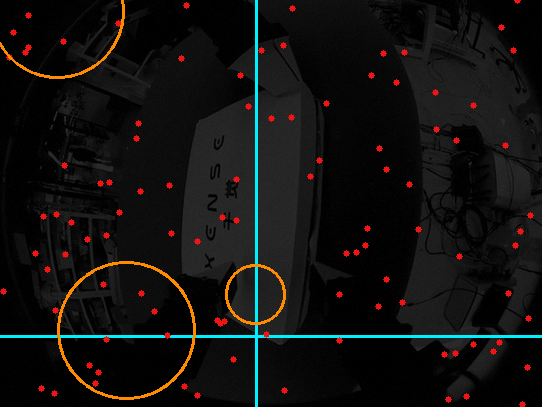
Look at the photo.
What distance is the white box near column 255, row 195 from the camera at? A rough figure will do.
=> about 116 millimetres
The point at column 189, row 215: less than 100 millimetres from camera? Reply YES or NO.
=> NO
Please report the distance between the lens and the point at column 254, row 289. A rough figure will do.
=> about 110 millimetres
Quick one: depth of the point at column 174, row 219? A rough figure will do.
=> about 247 millimetres
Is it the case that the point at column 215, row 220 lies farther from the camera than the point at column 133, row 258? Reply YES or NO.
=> NO
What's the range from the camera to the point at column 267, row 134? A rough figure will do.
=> about 118 millimetres
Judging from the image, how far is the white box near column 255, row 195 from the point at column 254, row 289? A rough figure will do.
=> about 64 millimetres
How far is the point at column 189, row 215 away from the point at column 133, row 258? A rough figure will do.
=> about 344 millimetres
